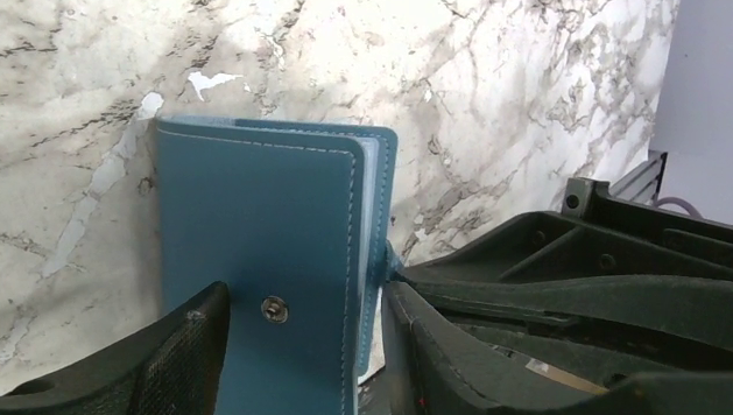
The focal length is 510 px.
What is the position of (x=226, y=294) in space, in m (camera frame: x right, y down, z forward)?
(-0.038, 0.024, 0.135)

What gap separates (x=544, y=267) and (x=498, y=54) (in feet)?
0.531

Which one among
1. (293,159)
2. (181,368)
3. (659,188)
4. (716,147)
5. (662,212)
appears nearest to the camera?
(181,368)

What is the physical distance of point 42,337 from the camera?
141mm

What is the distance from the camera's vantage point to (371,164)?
0.139m

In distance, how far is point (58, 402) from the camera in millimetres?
57

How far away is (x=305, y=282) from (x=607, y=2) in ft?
1.310

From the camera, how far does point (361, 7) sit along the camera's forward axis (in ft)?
0.696

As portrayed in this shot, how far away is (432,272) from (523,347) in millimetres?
40

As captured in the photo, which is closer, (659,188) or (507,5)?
(507,5)

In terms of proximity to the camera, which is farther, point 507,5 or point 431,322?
point 507,5

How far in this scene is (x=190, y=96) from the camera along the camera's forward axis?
0.162 m

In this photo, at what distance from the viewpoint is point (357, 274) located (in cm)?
13.7

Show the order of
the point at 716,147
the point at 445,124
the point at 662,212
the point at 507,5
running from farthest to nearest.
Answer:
the point at 716,147, the point at 507,5, the point at 445,124, the point at 662,212

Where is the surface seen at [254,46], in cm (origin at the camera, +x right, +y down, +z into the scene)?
(-3.9, -5.6, 17.7)

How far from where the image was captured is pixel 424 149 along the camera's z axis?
0.897 feet

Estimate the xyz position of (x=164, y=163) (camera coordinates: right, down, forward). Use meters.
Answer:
(-0.058, -0.013, 0.143)

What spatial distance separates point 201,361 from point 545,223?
0.513ft

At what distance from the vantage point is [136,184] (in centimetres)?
15.4

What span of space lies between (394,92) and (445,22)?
0.050 meters

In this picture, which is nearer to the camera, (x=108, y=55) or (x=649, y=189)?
(x=108, y=55)

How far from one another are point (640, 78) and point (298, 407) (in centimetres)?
54.1

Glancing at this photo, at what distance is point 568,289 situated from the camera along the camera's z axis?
17.1 cm
